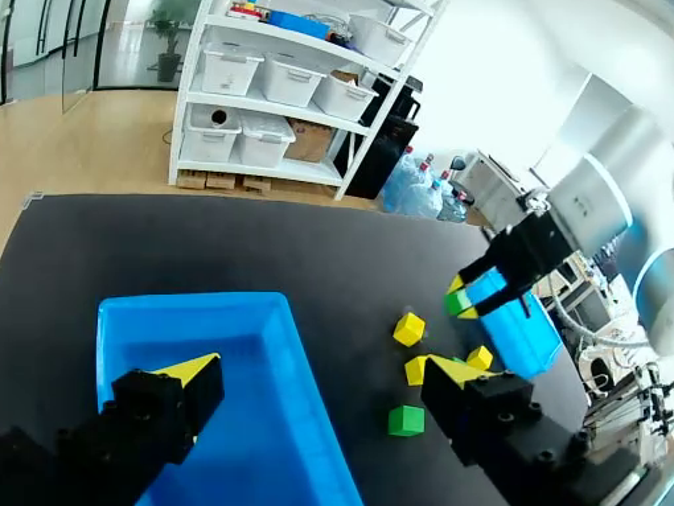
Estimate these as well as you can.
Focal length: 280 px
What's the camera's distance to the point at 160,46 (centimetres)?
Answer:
The point at 160,46 sits about 168.3 cm away.
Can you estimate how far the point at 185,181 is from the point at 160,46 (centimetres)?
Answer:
Approximately 179.0 cm.
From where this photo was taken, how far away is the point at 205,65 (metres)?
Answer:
Around 0.968 m.
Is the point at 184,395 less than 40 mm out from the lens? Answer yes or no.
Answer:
no
